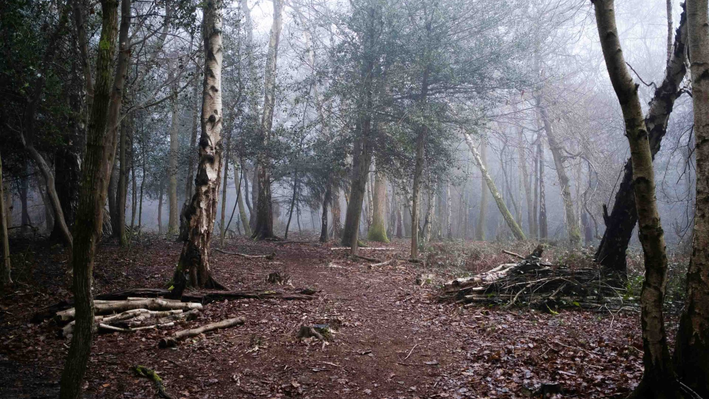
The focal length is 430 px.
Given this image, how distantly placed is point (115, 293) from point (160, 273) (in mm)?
2704

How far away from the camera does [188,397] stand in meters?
3.99

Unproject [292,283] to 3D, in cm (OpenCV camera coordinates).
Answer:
(-135, 182, 925)

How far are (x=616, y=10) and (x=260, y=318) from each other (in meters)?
25.9

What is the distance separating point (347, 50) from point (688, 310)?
488 inches

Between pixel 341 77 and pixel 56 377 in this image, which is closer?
pixel 56 377

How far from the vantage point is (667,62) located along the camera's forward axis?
21.3 feet

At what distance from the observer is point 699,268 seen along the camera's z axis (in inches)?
125

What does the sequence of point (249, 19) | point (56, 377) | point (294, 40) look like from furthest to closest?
1. point (294, 40)
2. point (249, 19)
3. point (56, 377)

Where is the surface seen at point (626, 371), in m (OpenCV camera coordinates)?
(2.72, 1.72, 4.28)

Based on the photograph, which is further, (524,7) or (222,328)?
(524,7)

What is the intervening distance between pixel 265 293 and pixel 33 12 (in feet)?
22.1

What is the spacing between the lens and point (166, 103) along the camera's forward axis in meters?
13.1

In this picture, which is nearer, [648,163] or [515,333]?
[648,163]

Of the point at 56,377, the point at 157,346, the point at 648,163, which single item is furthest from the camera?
the point at 157,346

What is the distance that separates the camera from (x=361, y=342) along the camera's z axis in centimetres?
578

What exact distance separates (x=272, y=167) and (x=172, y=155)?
4.64 meters

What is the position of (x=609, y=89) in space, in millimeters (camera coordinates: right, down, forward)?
(17332, -7432, 29016)

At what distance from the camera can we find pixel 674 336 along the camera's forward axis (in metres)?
5.27

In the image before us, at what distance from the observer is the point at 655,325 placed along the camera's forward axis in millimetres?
3119

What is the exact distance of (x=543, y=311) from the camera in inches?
277

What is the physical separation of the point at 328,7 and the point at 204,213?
14.5 meters

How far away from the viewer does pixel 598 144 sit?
73.9 ft
